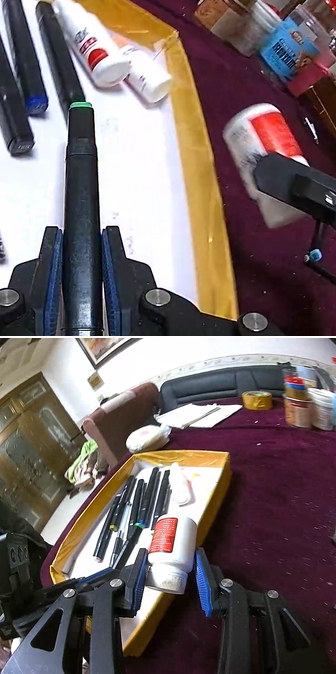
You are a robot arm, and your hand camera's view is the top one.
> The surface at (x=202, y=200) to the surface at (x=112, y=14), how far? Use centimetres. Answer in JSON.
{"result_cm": 19.0}
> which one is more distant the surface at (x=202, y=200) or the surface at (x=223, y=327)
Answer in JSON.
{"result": "surface at (x=202, y=200)"}
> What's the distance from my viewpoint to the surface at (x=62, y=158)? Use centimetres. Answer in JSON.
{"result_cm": 16.6}
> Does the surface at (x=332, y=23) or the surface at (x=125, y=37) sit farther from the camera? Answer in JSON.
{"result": "surface at (x=332, y=23)"}
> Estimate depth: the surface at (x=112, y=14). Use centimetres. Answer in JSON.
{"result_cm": 26.5}
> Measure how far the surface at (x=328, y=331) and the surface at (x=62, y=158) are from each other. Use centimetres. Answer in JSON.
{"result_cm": 32.5}
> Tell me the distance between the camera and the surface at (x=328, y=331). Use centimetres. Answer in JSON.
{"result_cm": 28.5}
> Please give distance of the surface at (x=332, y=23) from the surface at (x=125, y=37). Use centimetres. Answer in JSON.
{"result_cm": 48.6}
